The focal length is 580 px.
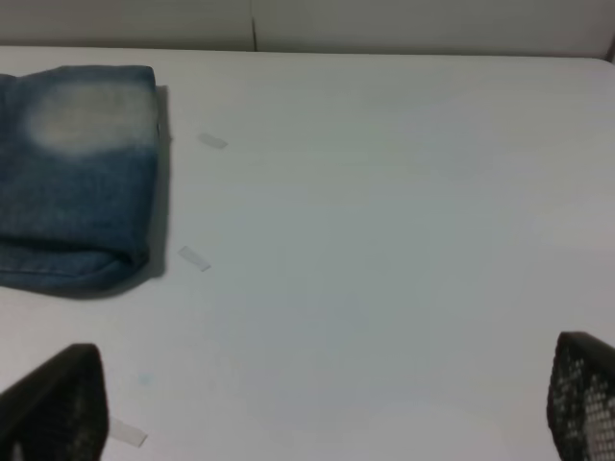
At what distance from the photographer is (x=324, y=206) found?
0.511 metres

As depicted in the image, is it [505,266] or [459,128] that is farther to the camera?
[459,128]

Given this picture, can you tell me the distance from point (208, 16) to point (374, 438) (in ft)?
1.607

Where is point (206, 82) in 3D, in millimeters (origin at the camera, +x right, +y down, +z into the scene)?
(-112, -161, 635)

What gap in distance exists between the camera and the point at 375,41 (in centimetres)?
66.7

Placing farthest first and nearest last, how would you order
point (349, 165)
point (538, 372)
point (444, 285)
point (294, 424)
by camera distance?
point (349, 165), point (444, 285), point (294, 424), point (538, 372)

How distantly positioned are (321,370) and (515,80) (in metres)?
0.410

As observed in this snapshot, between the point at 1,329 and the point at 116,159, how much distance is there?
0.535 ft

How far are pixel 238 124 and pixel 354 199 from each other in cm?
15.2

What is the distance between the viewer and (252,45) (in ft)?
2.229

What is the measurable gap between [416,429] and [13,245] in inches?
12.94

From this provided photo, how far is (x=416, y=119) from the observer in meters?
0.593

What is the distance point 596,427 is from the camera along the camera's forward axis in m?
0.091

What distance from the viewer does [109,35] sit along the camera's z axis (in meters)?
0.678

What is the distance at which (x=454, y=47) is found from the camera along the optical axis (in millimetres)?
667

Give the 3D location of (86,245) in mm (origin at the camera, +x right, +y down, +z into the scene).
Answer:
(-168, 11, 446)

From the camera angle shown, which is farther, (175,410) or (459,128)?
(459,128)

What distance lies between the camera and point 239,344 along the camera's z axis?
417 millimetres

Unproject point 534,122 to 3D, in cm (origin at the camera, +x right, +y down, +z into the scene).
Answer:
(22.4, -10.8, 58.8)

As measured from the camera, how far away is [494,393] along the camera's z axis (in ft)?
1.286

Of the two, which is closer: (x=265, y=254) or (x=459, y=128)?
(x=265, y=254)

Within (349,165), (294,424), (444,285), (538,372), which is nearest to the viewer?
(538,372)

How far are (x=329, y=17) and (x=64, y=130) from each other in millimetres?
304
